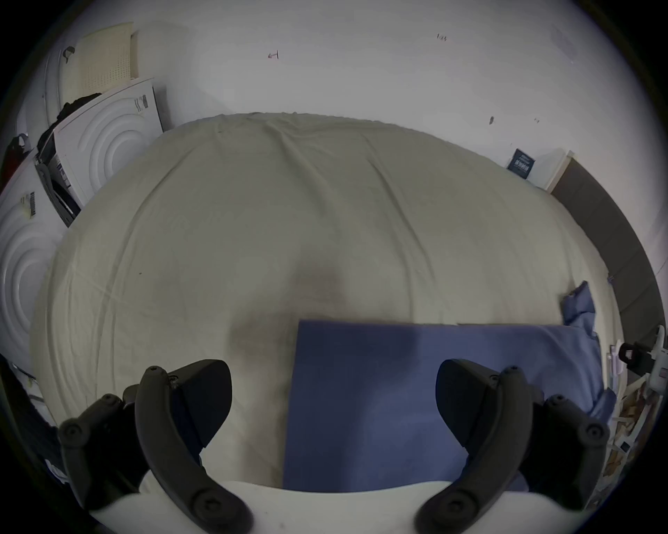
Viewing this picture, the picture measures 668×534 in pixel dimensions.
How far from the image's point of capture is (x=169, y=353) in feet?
0.41

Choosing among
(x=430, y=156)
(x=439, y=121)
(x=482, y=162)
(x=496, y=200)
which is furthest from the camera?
(x=439, y=121)

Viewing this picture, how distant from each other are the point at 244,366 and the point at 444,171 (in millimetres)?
497

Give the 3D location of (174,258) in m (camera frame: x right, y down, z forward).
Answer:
(-0.184, -0.011, 0.179)

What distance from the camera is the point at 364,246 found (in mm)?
208

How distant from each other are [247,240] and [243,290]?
6.2 cm

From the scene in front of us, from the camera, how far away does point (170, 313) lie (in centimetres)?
14.6

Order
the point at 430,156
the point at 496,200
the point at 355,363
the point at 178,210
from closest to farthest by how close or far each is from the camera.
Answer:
the point at 355,363 < the point at 178,210 < the point at 496,200 < the point at 430,156

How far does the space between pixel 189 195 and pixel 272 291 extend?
0.23m

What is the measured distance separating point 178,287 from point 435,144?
0.75 metres

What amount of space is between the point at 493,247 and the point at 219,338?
36.3 centimetres

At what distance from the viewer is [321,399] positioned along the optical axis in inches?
4.66

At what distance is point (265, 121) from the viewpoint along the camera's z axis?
49.0 centimetres

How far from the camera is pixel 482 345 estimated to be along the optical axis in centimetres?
15.2

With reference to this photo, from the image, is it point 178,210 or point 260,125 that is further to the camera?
point 260,125

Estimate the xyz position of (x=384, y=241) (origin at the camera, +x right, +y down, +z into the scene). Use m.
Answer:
(0.056, -0.030, 0.215)

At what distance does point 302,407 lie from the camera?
11.5 cm

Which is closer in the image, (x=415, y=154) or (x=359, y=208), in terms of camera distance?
(x=359, y=208)

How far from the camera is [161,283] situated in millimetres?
160

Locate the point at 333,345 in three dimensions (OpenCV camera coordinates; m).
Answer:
(0.000, 0.060, 0.145)

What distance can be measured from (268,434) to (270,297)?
0.11m

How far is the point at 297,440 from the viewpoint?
101mm

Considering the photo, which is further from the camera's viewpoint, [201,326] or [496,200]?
[496,200]
